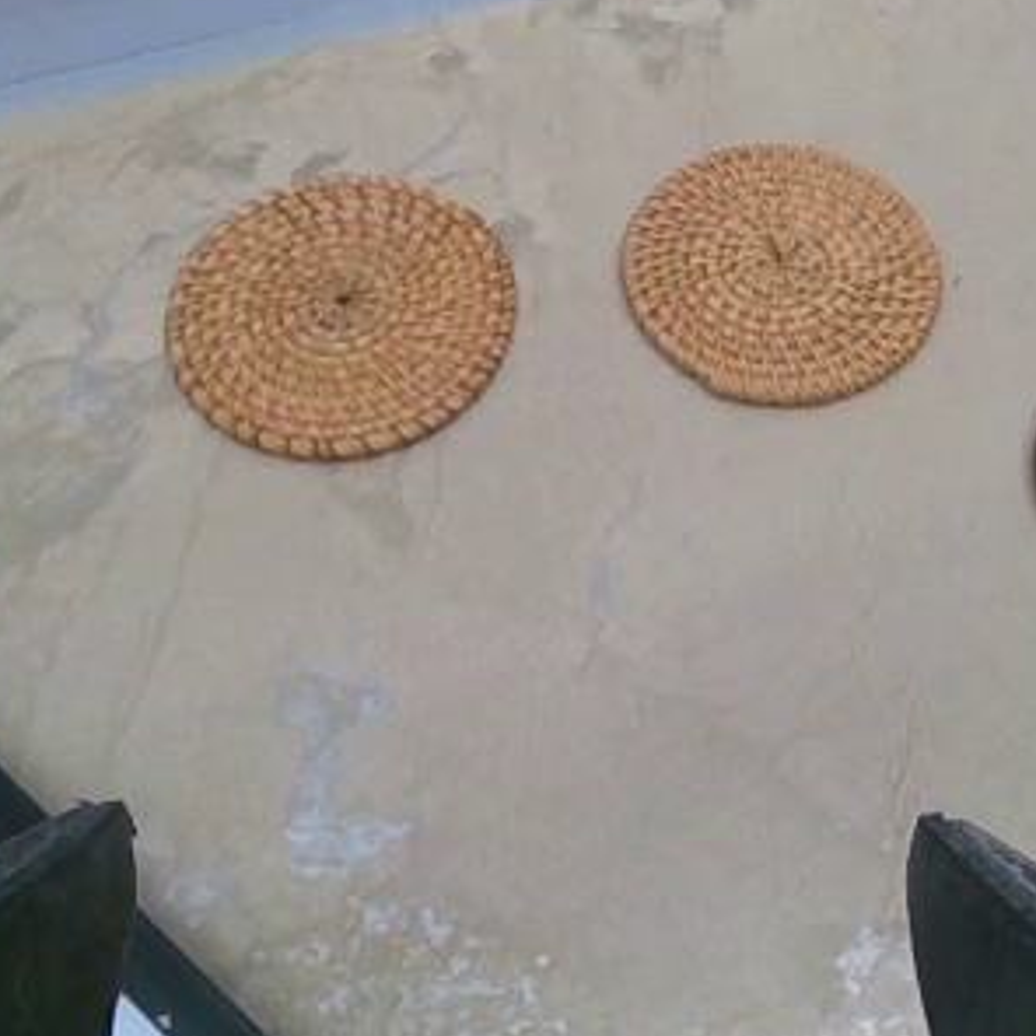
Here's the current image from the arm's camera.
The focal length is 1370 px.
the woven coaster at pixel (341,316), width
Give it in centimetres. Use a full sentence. The span of the woven coaster at pixel (341,316) from edge to edge is 10.6 centimetres.
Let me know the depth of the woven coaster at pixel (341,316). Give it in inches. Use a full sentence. In camera coordinates, the woven coaster at pixel (341,316) has a depth of 16.5 inches.
